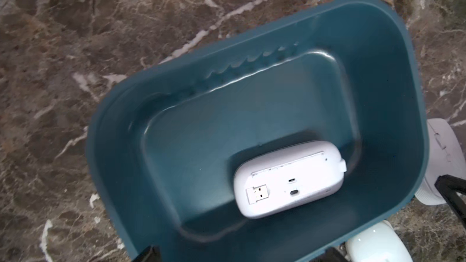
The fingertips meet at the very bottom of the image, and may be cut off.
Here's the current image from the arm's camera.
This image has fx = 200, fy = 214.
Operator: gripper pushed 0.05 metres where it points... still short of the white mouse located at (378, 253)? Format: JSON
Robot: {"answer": true}
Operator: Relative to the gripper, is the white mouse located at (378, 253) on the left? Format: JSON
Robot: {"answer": false}
